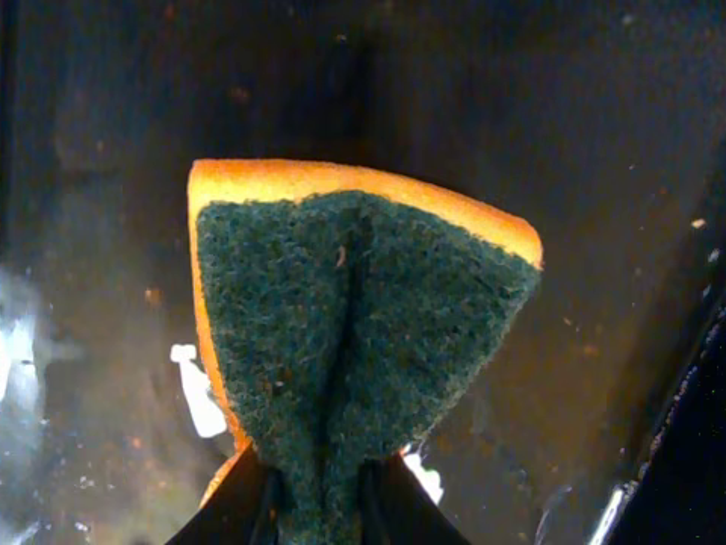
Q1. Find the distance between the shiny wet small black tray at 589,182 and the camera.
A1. 0.113 m

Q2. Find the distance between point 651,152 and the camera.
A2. 0.111 m

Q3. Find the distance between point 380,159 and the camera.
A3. 0.110 m

